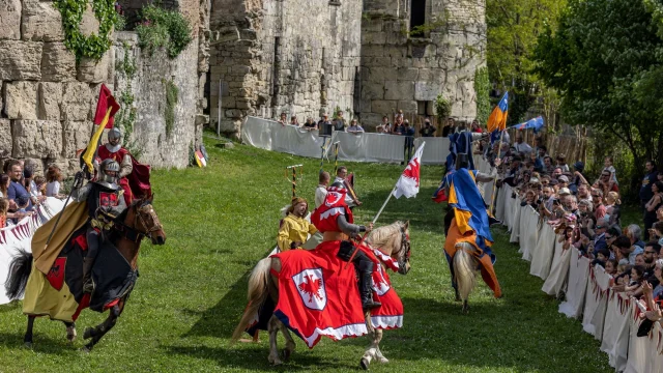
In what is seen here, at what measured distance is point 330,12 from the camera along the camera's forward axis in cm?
4191

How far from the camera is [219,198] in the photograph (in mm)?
25297

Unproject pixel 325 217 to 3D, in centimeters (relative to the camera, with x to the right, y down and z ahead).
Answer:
(-6, 34, 1284)

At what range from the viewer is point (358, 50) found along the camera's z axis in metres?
44.3

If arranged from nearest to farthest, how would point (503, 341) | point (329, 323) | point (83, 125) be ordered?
point (329, 323), point (503, 341), point (83, 125)

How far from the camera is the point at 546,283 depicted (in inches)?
717

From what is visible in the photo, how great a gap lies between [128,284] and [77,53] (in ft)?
29.3

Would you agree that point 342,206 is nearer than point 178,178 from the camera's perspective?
Yes

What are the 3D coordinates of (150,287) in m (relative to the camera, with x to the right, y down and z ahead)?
(-2.62, 1.46, 16.88)

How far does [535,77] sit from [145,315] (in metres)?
30.3

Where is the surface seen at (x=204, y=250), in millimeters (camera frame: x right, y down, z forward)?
(-2169, 1089, 19938)

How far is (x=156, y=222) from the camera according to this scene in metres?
12.8

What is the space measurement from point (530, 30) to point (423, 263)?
26284mm

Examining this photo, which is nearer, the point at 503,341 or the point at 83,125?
the point at 503,341

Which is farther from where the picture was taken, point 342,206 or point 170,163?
point 170,163

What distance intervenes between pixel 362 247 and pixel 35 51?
950 cm

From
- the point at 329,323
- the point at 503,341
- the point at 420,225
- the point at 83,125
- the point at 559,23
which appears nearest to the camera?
the point at 329,323

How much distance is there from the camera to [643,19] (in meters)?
26.5

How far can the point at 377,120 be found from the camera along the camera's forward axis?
44250 mm

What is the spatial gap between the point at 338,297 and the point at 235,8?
2314cm

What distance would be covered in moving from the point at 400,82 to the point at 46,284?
3140cm

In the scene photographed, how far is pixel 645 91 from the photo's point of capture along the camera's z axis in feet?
77.1

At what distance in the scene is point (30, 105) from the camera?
66.8ft
